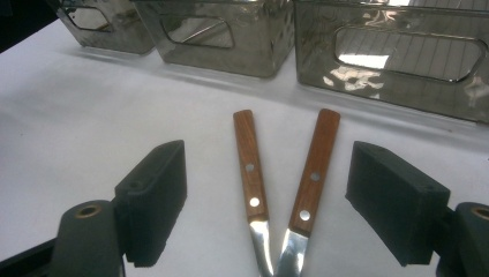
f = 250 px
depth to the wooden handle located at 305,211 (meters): 0.148
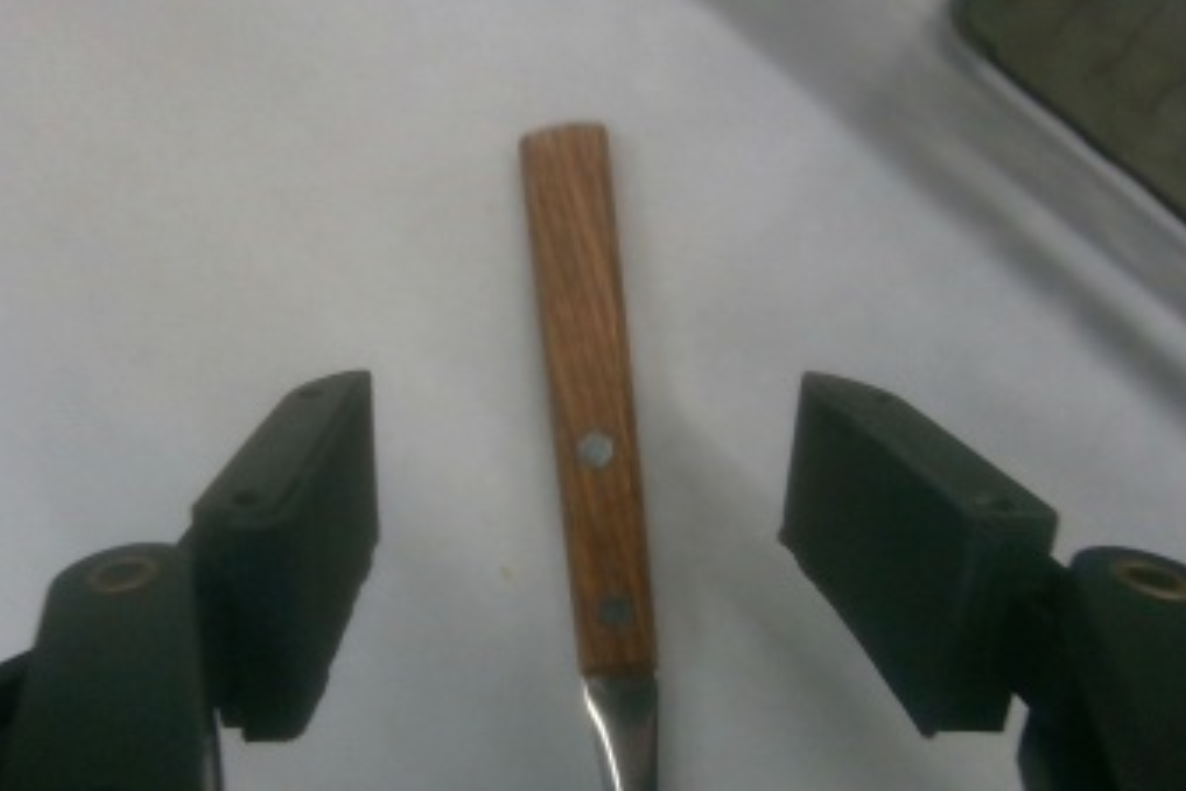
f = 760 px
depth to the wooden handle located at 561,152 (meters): 0.143
